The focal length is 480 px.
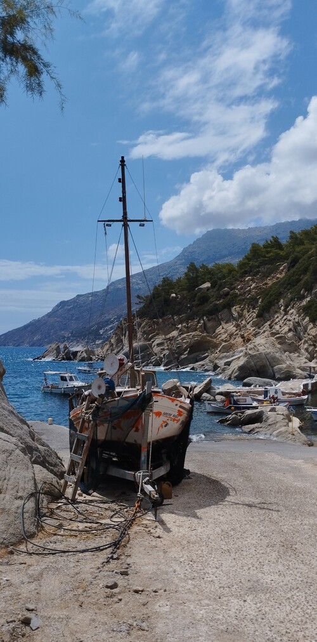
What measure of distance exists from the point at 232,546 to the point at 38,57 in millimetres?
8036

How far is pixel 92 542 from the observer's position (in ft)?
23.2

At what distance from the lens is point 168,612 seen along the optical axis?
509 centimetres

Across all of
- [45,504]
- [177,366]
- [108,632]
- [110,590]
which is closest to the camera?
[108,632]

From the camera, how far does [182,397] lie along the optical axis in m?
13.1

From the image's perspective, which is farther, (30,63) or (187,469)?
(187,469)

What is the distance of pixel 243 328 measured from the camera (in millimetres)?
79250

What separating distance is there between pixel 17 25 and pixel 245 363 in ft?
173

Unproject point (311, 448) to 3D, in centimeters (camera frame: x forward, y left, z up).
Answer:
(1934, -613, -509)

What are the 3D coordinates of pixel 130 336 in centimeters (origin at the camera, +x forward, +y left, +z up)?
(1584, 92, -51)

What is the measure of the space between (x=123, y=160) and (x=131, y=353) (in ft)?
21.7

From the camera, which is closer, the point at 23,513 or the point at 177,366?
the point at 23,513

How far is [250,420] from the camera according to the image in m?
28.8

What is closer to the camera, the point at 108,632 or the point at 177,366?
the point at 108,632

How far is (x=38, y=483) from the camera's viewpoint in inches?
336

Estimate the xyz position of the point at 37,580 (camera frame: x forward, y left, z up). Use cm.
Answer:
(567, 142, -304)

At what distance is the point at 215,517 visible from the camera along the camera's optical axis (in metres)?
8.66

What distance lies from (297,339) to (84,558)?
61464mm

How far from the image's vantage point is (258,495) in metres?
10.4

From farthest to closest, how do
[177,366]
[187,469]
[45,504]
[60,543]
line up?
[177,366] → [187,469] → [45,504] → [60,543]

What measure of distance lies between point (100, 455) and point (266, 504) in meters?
3.73

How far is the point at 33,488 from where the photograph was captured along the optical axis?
7727 millimetres

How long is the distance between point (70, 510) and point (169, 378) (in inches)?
2022
